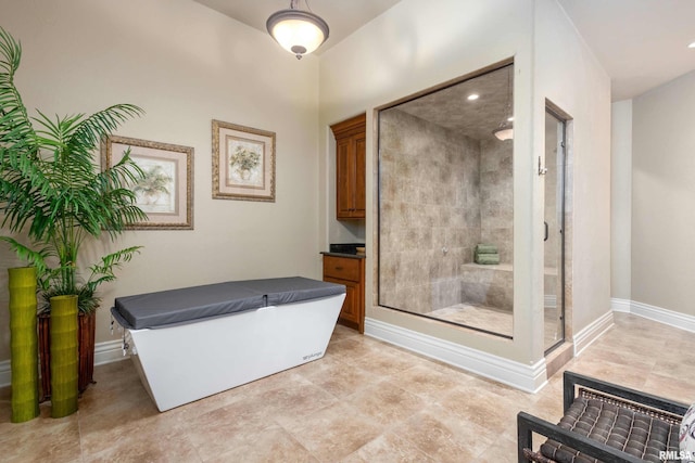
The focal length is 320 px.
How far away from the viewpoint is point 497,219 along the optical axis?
352 centimetres

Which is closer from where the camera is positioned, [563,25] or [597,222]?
[563,25]

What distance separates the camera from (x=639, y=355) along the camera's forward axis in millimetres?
2994

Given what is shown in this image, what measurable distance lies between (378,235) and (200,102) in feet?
7.49

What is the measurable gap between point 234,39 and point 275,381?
3.40 m

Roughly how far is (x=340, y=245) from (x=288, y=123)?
63.9 inches

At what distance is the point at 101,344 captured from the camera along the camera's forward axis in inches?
109

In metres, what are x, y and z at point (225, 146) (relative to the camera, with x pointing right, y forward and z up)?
(-1.28, 3.38, 0.89)

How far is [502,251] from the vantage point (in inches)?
126

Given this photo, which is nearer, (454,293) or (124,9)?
(124,9)

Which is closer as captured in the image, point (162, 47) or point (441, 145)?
point (162, 47)

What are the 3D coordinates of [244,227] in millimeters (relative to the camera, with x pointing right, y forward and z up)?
(-1131, 3545, 48)

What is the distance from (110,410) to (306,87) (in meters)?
3.73

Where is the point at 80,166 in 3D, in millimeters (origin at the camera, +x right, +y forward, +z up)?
(-1854, 2236, 453)

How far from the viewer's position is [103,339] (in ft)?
9.14

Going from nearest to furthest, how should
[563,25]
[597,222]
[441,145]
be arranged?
1. [563,25]
2. [597,222]
3. [441,145]

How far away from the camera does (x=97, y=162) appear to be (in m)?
2.68

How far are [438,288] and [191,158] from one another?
10.4 feet

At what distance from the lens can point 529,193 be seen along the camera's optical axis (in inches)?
91.3

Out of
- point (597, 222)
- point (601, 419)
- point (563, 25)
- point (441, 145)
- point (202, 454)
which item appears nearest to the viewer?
point (601, 419)

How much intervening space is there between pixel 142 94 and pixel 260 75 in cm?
125

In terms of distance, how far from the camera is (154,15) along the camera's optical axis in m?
2.96

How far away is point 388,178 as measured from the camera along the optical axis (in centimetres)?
369
